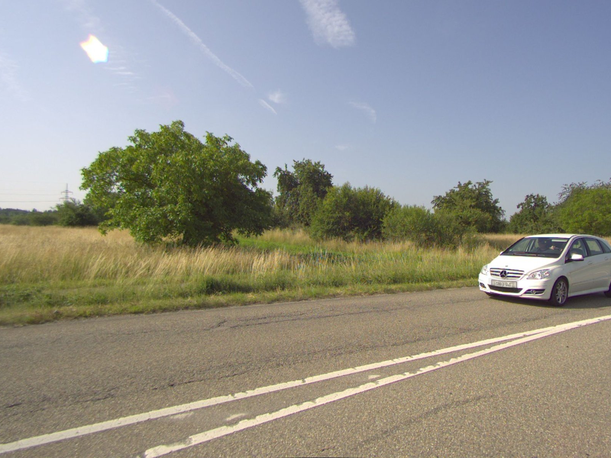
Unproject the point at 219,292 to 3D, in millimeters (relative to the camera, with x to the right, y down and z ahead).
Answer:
(-1928, 1378, 8586)

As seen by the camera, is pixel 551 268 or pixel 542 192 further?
pixel 542 192

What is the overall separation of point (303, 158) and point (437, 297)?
44.2 metres

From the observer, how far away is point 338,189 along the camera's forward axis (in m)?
36.1

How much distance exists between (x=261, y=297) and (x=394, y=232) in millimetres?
26307

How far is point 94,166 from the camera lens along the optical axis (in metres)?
20.4

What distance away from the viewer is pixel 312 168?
4960 centimetres

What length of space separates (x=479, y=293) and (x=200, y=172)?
17921 millimetres

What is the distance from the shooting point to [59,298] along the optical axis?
8136 millimetres

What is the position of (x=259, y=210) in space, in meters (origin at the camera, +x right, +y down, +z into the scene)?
(-2.77, -1.07, 23.00)

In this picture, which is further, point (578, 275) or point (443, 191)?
point (443, 191)

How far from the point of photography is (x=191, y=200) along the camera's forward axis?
2109cm

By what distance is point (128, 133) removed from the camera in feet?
67.4

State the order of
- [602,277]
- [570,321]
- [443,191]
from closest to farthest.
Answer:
[570,321], [602,277], [443,191]

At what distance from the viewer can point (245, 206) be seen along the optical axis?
23.3m

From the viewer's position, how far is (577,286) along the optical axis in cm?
861

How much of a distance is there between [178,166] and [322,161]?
33165 millimetres

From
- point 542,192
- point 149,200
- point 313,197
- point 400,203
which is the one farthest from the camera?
point 542,192

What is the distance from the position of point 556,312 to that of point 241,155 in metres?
17.3

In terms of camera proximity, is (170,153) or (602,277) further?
(170,153)

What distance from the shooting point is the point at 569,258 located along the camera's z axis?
864 centimetres

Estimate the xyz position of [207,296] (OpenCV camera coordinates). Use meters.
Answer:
(-2.00, 1.33, 7.77)

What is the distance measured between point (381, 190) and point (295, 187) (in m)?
15.3
